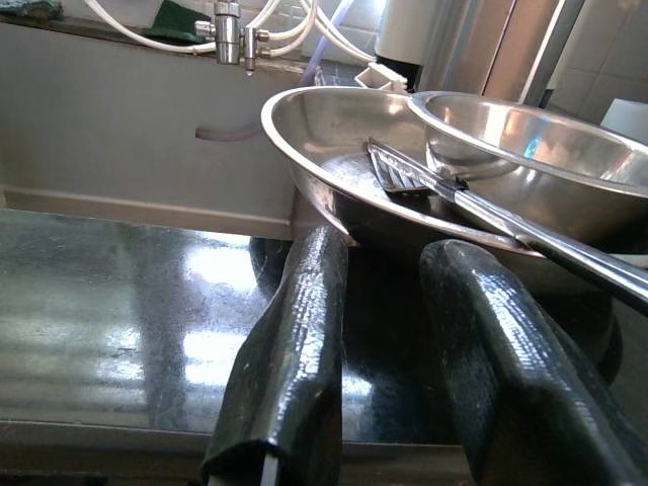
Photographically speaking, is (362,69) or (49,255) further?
(362,69)

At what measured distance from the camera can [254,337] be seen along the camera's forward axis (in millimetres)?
66

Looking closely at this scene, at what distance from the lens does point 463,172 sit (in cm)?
16.9

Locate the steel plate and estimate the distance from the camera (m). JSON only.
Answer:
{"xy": [334, 143], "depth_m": 0.226}

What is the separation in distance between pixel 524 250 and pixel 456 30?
27.5 cm

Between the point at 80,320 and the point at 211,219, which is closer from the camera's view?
the point at 80,320

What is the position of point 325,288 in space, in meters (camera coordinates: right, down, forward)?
(0.000, 0.009, 0.073)

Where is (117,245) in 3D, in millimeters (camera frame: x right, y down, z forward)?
(-75, 4, 147)

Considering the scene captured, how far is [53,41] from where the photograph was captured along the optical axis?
18.53 inches

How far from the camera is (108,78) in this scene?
0.494 metres

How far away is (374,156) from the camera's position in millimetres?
223

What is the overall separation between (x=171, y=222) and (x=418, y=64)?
14.80 inches

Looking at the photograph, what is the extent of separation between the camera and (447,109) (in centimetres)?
22.6

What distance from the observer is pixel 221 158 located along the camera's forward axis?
21.64 inches

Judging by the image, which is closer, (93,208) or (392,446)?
(392,446)

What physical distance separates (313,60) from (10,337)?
17.87 inches

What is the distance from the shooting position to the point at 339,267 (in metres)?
0.085

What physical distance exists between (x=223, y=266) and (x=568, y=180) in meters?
0.126
